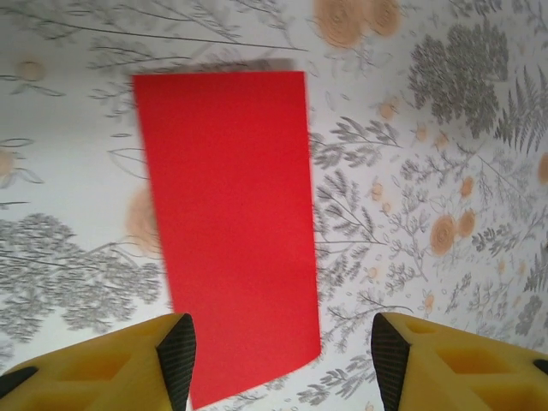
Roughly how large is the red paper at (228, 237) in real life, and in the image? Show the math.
Actual size ~ 20.2 cm
Opposite edges: (218, 74), (238, 392)
Apparent size = sqrt((238 - 218)**2 + (392 - 74)**2) = 319 px
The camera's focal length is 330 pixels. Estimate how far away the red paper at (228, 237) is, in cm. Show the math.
Distance = focal length * actual size / apparent size = 330 * 20.2 / 319 = 20.9 cm
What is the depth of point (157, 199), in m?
0.176
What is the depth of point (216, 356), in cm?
20.9
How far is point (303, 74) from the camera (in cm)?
21.2
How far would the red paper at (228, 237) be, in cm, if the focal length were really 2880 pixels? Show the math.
Distance = focal length * actual size / apparent size = 2880 * 20.2 / 319 = 182.4 cm
